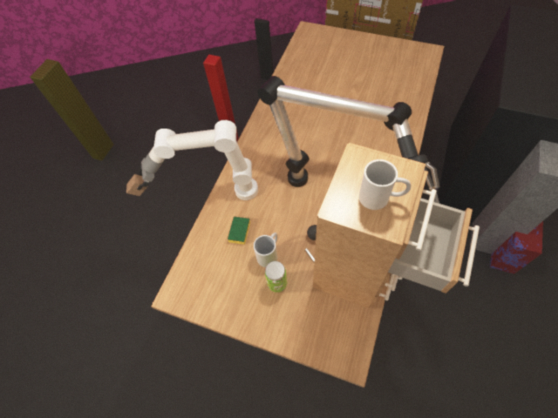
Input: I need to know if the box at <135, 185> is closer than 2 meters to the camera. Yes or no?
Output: yes
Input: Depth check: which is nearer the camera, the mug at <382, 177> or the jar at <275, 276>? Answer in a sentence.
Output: Between the jar at <275, 276> and the mug at <382, 177>, the nearer to the camera turns out to be the mug.
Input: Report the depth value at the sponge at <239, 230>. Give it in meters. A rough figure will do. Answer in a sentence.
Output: The sponge at <239, 230> lies at roughly 1.4 meters from the camera.
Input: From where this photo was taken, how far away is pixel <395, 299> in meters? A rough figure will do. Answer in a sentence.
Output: Looking through the camera, pixel <395, 299> is about 2.2 meters away.
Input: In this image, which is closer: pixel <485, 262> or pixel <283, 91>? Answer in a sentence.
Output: Of pixel <485, 262> and pixel <283, 91>, the camera is closer to pixel <283, 91>.
